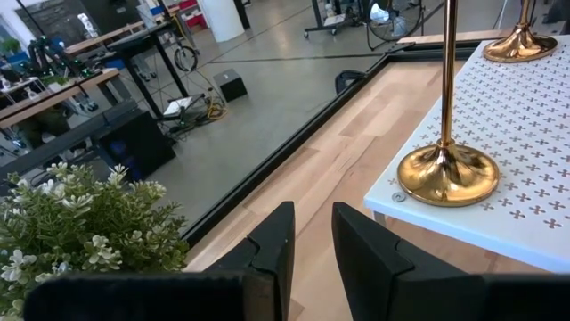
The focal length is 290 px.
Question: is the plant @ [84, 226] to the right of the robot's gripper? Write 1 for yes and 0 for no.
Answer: 0

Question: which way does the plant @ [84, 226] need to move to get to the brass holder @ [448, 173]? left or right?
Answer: Right

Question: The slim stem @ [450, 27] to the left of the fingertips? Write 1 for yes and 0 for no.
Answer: 0

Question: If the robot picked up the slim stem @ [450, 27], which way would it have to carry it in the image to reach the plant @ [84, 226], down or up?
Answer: Down

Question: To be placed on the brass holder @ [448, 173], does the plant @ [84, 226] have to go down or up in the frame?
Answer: Up

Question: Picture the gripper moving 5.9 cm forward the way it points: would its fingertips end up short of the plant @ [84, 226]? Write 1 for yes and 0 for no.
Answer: 1

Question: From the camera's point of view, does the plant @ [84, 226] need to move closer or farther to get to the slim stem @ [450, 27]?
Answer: Closer

